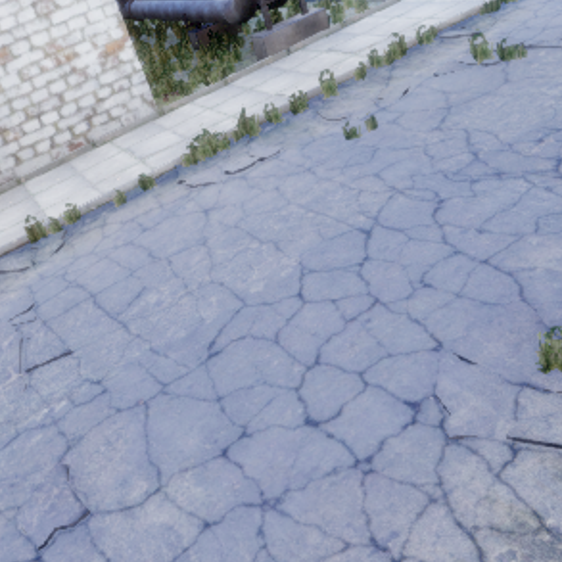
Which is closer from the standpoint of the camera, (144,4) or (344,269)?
(344,269)

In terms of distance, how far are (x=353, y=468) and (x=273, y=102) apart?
8.65m

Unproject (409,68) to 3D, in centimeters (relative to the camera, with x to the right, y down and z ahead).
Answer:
(225, -382, 1118)

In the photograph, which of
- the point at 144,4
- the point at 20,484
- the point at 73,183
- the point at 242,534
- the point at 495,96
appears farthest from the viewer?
the point at 144,4

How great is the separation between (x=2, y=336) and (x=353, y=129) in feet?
18.7

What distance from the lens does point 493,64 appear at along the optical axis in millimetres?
10204

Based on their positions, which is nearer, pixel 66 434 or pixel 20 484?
pixel 20 484

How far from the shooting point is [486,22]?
11930 mm

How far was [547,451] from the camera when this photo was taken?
4.34 meters

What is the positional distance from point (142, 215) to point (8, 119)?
4922 mm

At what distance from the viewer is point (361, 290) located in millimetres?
6290

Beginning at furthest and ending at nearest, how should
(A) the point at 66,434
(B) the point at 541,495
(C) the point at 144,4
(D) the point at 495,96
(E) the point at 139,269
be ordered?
(C) the point at 144,4 > (D) the point at 495,96 > (E) the point at 139,269 > (A) the point at 66,434 > (B) the point at 541,495

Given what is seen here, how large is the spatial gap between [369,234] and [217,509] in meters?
3.65

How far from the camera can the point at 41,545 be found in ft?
15.3

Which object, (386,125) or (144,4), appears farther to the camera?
(144,4)

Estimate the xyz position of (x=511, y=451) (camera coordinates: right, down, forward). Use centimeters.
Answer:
(156, 117, 440)

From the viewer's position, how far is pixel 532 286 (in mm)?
5700

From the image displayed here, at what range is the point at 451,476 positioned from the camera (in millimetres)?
4353

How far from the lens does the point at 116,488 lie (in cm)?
498

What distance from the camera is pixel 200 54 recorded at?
15841 mm

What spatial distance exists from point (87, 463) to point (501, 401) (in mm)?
3452

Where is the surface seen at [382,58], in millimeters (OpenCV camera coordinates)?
(1835, -4145, 11554)

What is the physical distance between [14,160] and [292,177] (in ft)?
22.0
